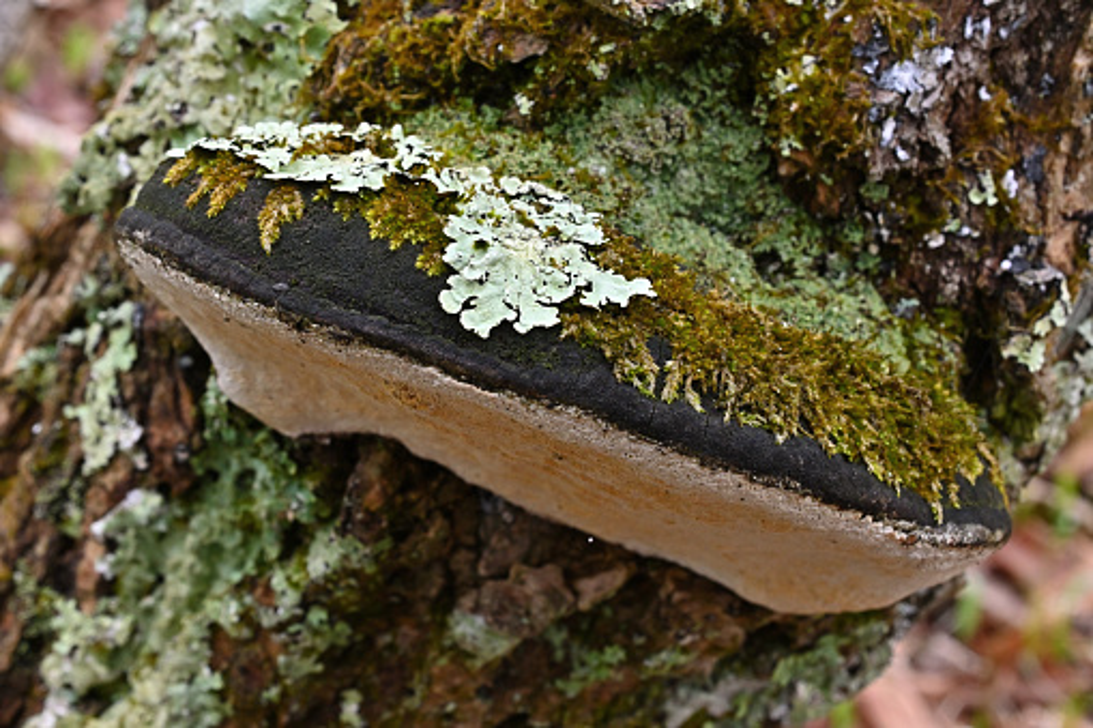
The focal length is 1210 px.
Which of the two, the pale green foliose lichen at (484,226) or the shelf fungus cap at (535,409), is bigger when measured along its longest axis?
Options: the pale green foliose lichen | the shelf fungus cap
the shelf fungus cap
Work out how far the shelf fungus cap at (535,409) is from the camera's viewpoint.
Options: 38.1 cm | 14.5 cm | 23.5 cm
23.5 cm
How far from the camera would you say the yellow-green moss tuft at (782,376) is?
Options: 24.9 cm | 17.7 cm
24.9 cm
